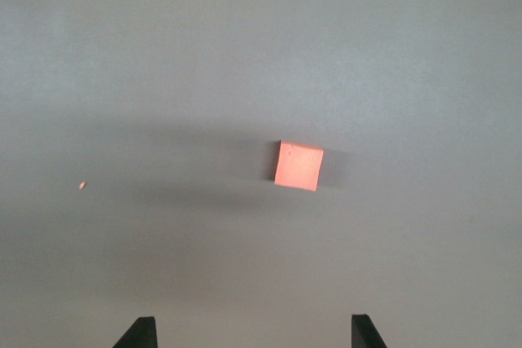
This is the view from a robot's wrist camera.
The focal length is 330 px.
Is the orange block at (x=298, y=165) at a distance of less than 70 centimetres from the tips of the gripper fingers? Return JSON.
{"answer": true}
